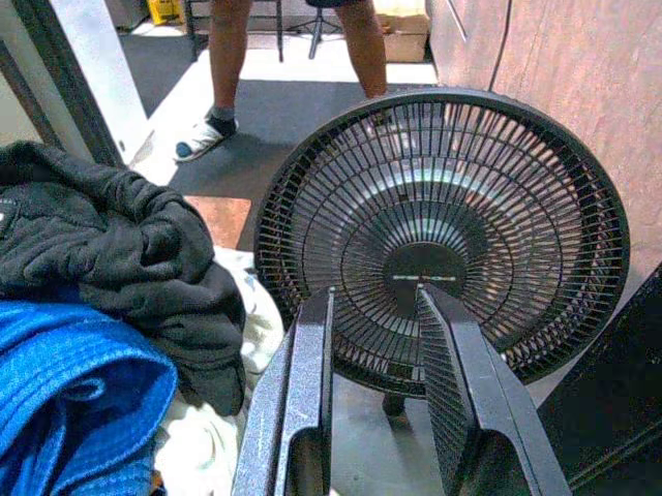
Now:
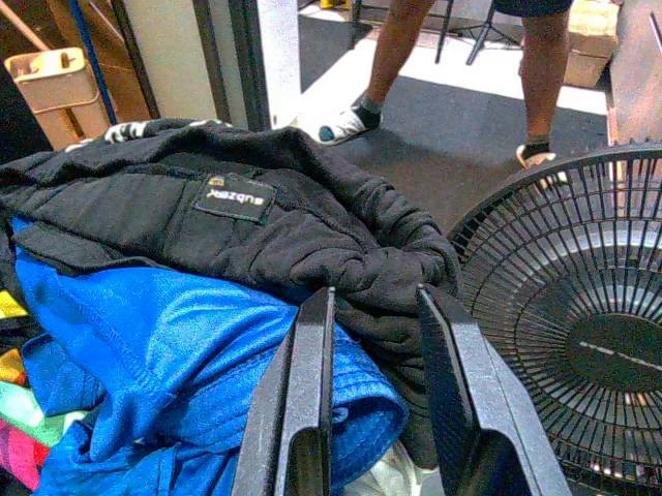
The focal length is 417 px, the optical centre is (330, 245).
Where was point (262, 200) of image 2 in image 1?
[2, 216]
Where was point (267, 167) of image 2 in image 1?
[15, 184]
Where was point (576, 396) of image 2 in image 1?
[410, 324]
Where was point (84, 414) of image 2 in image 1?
out of view
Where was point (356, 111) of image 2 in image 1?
[208, 121]
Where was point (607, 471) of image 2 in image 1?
hidden
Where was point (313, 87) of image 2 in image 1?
[162, 106]
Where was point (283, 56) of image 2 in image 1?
[115, 80]
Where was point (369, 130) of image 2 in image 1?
[227, 138]
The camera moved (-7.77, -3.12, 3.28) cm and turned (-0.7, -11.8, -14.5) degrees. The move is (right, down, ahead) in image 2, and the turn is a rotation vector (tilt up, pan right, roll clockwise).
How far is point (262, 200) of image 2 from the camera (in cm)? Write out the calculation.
In image 1: (2, 216)
Lens distortion: small
With the camera's turn undone = (2, 216) rotated by (0.7, 11.8, 14.5) degrees = (137, 153)
Disparity in x = 137 - 262 = -125 px
Pixels from centre = 137 - 330 = -193 px
Depth = (focal length * move right - pixels from centre * move ahead) / disparity = (417 * (-7.77) - (-193) * 3.28) / (-125) = (-3240.09 - (-633.04)) / (-125) = -2607.05 / (-125) = 20.9 cm
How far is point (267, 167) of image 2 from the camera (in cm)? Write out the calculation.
In image 1: (15, 184)
Lens distortion: small
With the camera's turn undone = (15, 184) rotated by (0.7, 11.8, 14.5) degrees = (154, 128)
Disparity in x = 154 - 267 = -113 px
Pixels from centre = 154 - 330 = -176 px
Depth = (focal length * move right - pixels from centre * move ahead) / disparity = (417 * (-7.77) - (-176) * 3.28) / (-113) = (-3240.09 - (-577.28)) / (-113) = -2662.81 / (-113) = 23.6 cm
